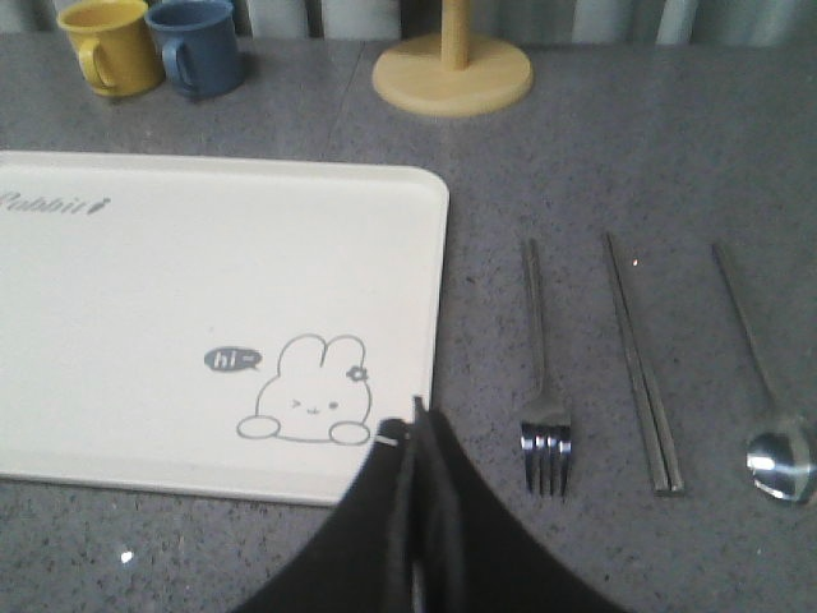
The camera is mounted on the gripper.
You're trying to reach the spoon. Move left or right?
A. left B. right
B
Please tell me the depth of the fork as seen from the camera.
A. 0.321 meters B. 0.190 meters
A
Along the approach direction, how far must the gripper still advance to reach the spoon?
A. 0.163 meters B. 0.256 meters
A
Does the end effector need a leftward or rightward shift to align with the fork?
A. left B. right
B
